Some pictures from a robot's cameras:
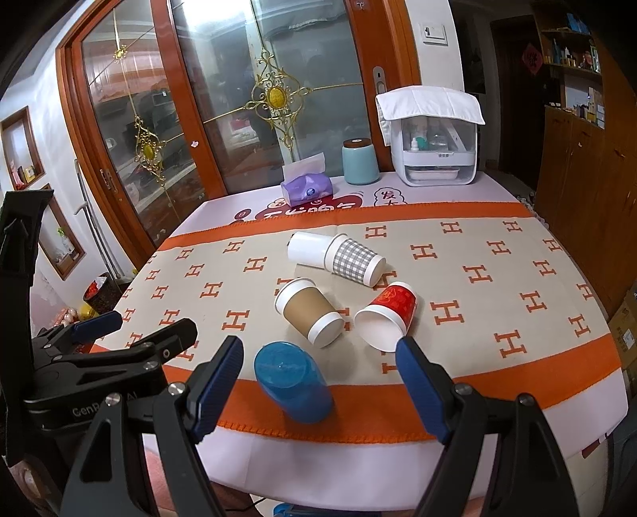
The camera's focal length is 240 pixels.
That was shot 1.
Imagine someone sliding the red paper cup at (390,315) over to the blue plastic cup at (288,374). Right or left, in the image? Left
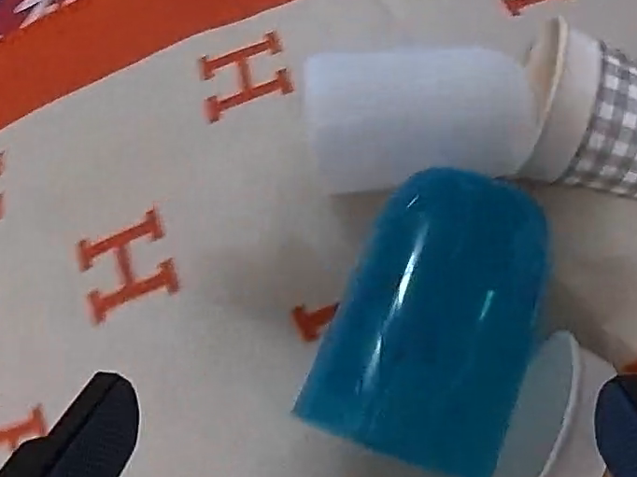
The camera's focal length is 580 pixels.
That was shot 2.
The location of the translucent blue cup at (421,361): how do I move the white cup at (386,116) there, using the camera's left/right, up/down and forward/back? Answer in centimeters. 0.9 cm to the right, 8.2 cm down, 3.7 cm back
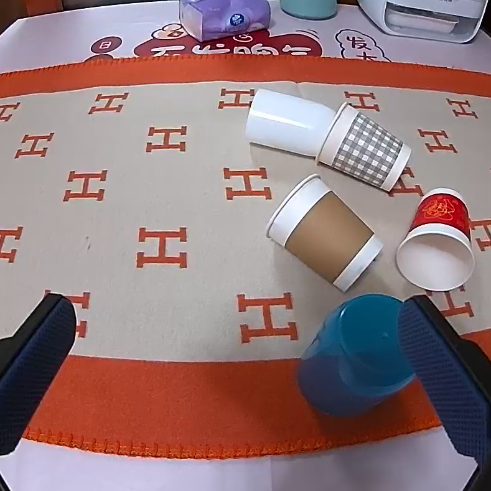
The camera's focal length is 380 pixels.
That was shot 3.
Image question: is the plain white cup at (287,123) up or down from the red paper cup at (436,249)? Up
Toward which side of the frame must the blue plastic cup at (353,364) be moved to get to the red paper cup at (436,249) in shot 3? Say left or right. Right
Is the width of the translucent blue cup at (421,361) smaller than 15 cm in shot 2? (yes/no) Yes
